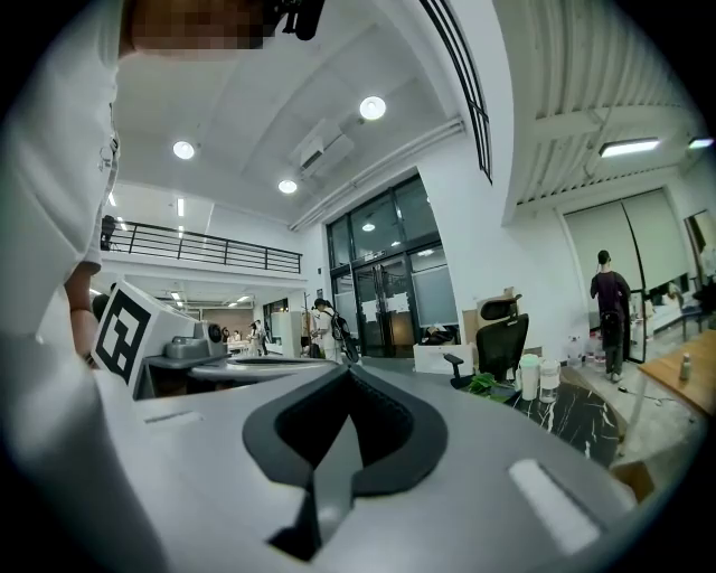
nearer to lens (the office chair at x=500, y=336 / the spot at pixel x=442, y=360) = The office chair at x=500, y=336
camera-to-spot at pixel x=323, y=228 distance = 5.9 m
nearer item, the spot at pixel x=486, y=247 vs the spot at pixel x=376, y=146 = The spot at pixel x=486, y=247
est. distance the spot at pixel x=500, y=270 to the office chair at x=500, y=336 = 2.3 m
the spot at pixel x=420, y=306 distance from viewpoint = 3.8 m
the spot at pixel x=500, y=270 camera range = 2.5 m
